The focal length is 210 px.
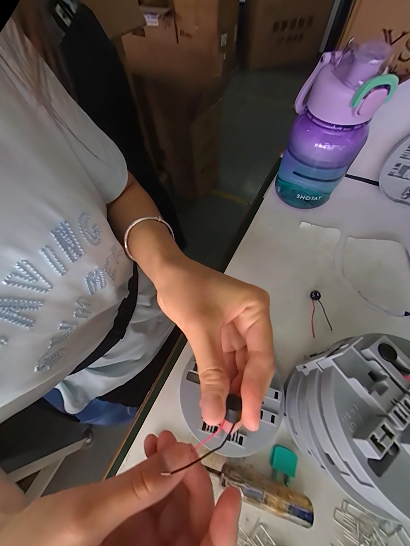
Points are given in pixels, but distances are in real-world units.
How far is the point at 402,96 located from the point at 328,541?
0.472 meters

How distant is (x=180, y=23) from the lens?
1.780 metres

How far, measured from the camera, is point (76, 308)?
191 mm

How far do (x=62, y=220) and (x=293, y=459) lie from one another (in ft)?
0.939

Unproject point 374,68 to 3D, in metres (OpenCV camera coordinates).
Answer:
(0.159, -0.192, 0.197)

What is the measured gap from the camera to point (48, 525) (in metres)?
0.100

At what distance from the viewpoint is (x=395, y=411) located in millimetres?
125

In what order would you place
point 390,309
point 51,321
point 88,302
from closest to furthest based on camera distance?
1. point 51,321
2. point 88,302
3. point 390,309

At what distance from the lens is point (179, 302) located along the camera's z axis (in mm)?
146

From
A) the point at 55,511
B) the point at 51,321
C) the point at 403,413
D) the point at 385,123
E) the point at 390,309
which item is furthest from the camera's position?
the point at 385,123

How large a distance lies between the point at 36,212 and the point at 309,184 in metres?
0.355

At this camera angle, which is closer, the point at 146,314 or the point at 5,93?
the point at 5,93

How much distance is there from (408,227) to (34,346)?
481 millimetres

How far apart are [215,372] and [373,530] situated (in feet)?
0.685

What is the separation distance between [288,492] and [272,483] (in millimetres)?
14

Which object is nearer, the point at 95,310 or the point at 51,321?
the point at 51,321

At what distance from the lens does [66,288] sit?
0.175 meters

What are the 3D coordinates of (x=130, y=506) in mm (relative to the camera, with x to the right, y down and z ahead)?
(-38, 118, 107)

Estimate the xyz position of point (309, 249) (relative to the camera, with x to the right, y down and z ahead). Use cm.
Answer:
(14.8, -3.3, 29.9)

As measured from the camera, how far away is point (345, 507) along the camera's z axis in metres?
0.183

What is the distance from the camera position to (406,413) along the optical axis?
12.5 cm

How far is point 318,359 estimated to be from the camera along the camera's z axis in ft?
0.516

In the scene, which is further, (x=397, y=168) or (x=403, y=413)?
(x=397, y=168)
